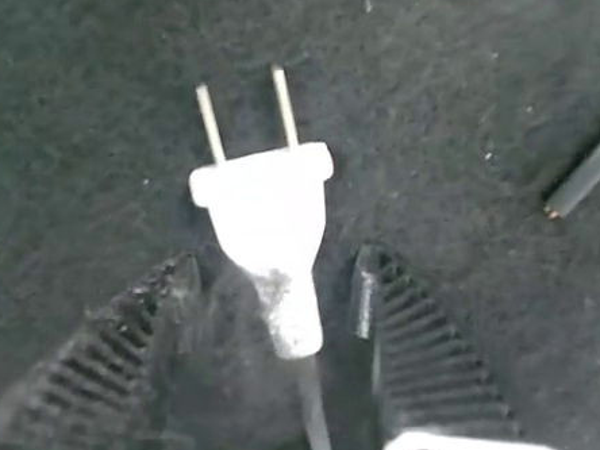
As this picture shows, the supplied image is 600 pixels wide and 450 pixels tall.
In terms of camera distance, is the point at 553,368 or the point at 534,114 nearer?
the point at 534,114

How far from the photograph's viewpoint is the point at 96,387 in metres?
0.089

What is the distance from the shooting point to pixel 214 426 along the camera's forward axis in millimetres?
129

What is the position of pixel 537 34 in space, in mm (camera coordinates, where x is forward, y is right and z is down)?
(112, 42, -34)

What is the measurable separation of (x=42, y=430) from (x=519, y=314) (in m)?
0.094

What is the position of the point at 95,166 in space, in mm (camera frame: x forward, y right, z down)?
(106, -36, -10)

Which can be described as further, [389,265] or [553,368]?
[553,368]

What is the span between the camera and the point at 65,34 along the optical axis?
9.8cm

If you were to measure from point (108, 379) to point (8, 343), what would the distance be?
3.6cm

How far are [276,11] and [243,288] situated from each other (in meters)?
0.052

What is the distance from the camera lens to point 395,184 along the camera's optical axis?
11.7cm

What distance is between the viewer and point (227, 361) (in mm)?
124

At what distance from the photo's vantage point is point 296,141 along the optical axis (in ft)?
0.359

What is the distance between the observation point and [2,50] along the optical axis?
97 mm

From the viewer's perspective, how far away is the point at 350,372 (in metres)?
0.130

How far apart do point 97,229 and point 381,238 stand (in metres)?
0.054

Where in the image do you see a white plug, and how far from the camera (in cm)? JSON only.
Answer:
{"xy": [262, 215], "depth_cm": 10.8}

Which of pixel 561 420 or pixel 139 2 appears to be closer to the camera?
pixel 139 2
